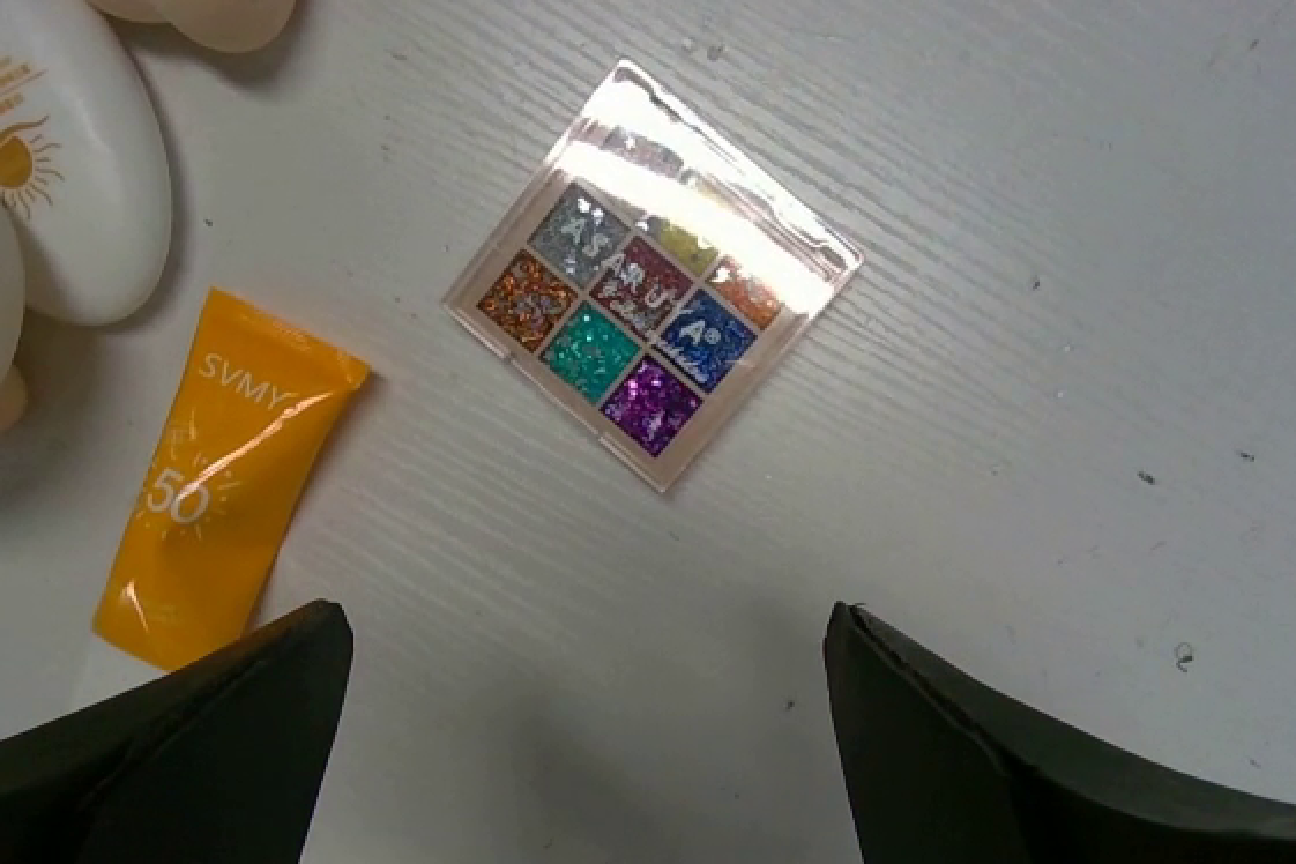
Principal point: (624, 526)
Q1. I need the 3D location of the white oval bottle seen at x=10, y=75 in the camera's coordinate frame (x forward, y right, z up). What is it in centimeters?
A1. (20.2, -13.9, 10.2)

Q2. What is the 3D position of the multicolour palette relative to the camera, given as x, y, z in centimeters with axes x forward, y right, z up?
A2. (21.2, 0.7, 6.0)

